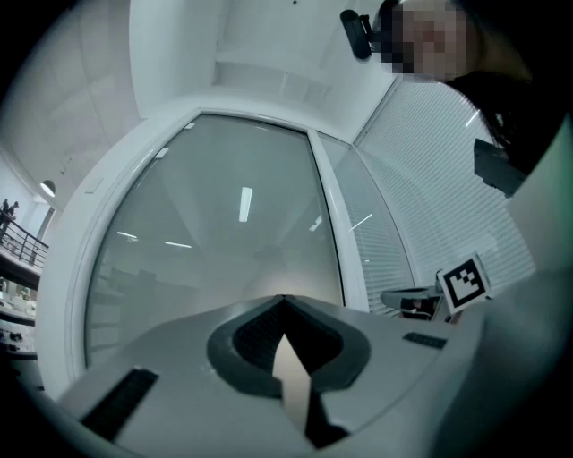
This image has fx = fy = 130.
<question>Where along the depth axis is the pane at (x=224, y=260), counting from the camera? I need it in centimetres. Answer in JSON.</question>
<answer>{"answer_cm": 39.5}</answer>
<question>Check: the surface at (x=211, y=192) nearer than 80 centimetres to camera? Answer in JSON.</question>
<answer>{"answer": true}</answer>
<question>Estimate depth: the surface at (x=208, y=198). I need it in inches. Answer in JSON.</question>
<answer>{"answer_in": 18.8}</answer>
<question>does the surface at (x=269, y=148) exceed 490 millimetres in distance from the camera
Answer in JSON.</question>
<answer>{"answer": true}</answer>
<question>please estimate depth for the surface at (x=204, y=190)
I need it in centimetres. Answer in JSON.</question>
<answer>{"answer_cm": 49.0}</answer>
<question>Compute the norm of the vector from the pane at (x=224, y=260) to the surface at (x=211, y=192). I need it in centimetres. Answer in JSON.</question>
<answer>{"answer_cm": 28.9}</answer>
